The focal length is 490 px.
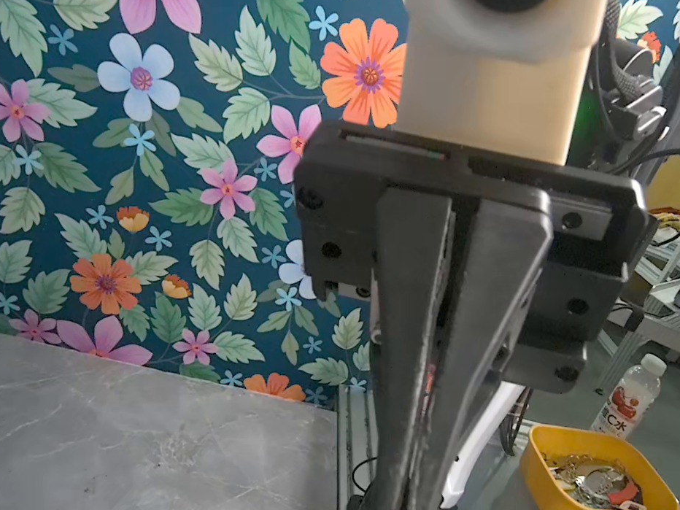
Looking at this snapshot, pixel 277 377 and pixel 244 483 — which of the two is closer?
pixel 244 483

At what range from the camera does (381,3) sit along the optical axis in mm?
602

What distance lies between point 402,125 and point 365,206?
34mm

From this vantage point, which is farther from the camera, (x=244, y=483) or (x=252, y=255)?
(x=252, y=255)

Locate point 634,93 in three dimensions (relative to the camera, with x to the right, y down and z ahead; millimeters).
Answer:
(140, -72, 219)

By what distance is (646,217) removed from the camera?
0.137 metres

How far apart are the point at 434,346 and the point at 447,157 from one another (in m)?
0.059

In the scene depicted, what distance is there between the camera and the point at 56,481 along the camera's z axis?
0.537 metres

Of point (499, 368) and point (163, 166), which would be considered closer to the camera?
point (499, 368)

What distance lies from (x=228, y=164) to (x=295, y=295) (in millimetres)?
196

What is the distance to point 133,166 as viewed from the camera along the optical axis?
0.685 metres

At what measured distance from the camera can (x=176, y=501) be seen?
549mm

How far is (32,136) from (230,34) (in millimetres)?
269

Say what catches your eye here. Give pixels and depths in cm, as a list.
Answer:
- bottle (628, 395): 81.5 cm

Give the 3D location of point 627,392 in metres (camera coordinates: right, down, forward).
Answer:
(0.531, 0.239, 0.818)

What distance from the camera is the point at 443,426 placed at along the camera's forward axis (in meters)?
0.107

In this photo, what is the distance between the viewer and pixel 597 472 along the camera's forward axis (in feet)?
2.462

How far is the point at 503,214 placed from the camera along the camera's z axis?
130mm
